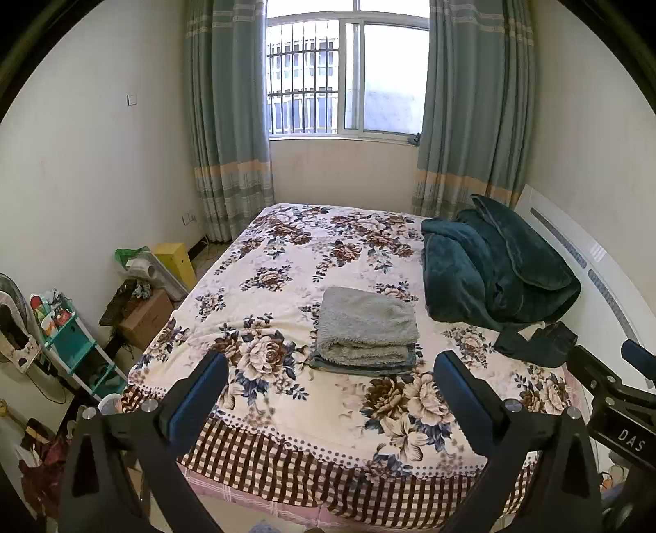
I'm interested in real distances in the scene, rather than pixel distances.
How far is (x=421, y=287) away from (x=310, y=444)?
0.808 m

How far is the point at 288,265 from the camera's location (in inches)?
47.35

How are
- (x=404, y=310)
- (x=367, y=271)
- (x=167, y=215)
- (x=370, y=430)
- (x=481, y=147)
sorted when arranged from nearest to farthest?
(x=370, y=430), (x=404, y=310), (x=367, y=271), (x=481, y=147), (x=167, y=215)

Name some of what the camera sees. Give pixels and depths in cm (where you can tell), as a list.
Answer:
- white headboard (574, 254)
- dark green blanket (492, 271): 90.5 cm
- window (348, 78)
- big bed (287, 287): 107.2 cm
- small toy shelf (69, 340)

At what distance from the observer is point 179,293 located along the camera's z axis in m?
1.579

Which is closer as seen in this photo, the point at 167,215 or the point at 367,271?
the point at 367,271

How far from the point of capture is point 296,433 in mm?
589

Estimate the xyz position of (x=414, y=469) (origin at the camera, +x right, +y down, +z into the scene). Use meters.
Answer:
(0.223, 0.513, 0.500)

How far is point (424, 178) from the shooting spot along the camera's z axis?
1.640 meters

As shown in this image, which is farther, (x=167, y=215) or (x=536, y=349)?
(x=167, y=215)

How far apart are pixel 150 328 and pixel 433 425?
5.337 ft

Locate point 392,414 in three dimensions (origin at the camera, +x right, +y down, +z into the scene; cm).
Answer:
(18.2, 40.3, 64.3)

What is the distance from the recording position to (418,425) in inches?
24.08

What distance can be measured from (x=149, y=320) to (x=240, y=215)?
1211 millimetres

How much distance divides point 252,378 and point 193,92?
215.5cm

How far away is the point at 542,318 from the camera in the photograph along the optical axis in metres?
0.851

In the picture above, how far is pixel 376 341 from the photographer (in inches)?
25.32

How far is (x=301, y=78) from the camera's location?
5.128ft
